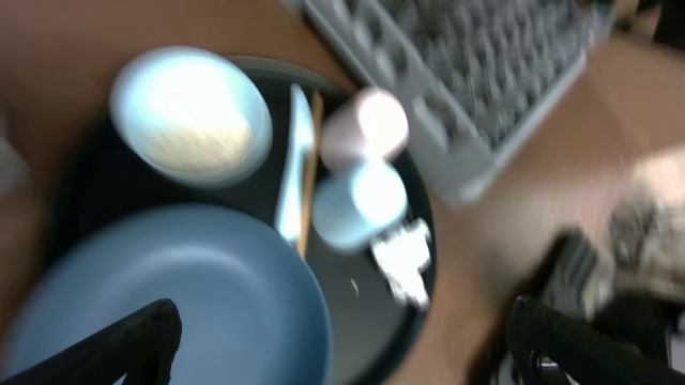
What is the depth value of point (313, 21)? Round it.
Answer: 45 cm.
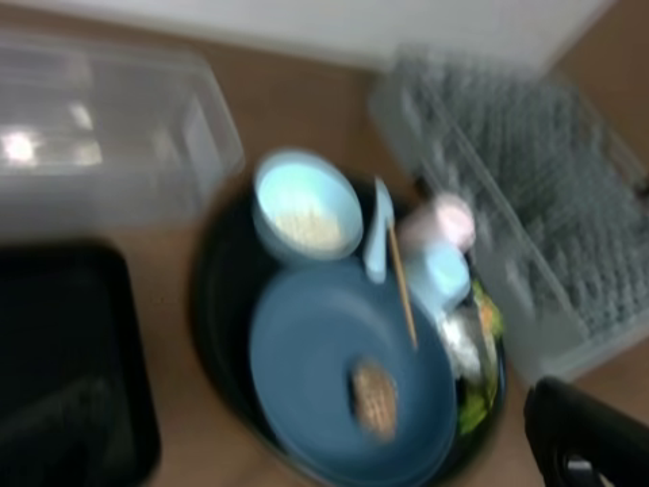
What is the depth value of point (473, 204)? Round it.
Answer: 56 cm.
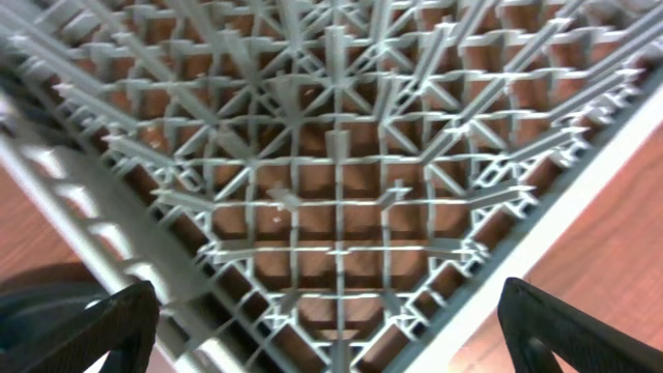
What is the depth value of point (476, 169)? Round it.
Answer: 28 cm.
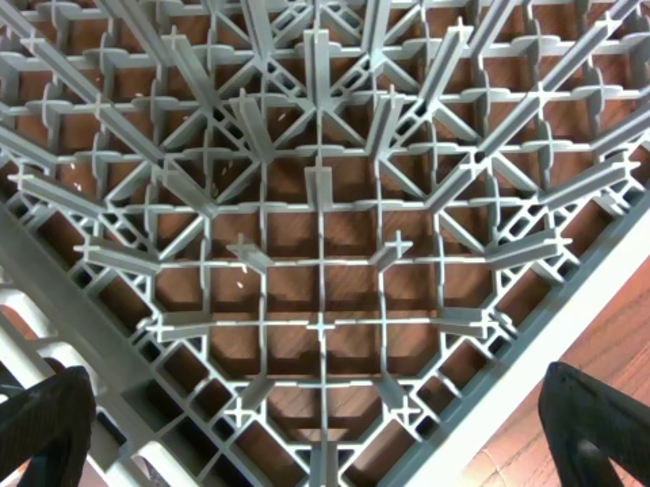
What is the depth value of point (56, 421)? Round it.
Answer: 8 cm.
